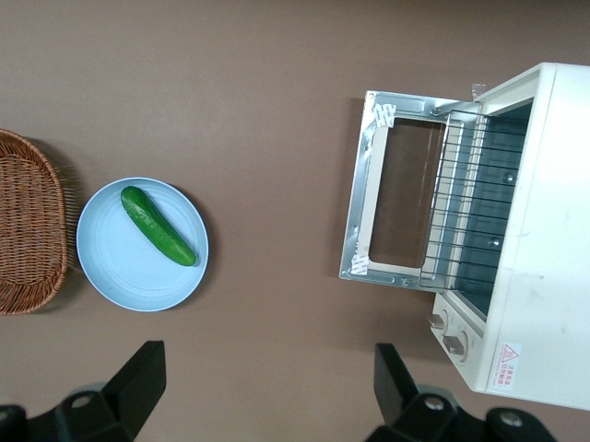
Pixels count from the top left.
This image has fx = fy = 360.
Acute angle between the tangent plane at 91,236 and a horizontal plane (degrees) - 27 degrees
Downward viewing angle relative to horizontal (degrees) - 81 degrees
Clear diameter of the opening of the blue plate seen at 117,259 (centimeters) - 21.3 cm
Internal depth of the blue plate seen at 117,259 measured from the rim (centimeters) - 1.9 cm
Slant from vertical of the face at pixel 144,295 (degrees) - 71 degrees
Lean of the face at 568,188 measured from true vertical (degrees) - 89 degrees
